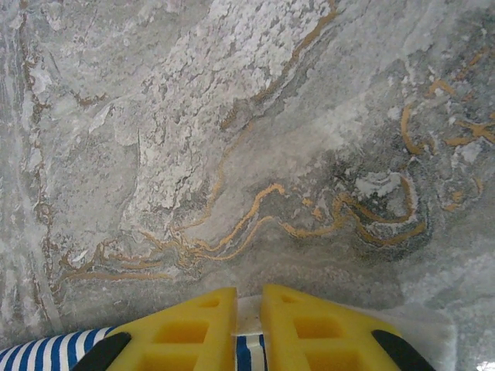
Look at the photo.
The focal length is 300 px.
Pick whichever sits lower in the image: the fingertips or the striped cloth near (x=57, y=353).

the striped cloth near (x=57, y=353)

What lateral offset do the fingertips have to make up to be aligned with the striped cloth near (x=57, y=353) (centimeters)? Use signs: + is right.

-7.7

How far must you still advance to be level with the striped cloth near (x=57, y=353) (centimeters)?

1.0

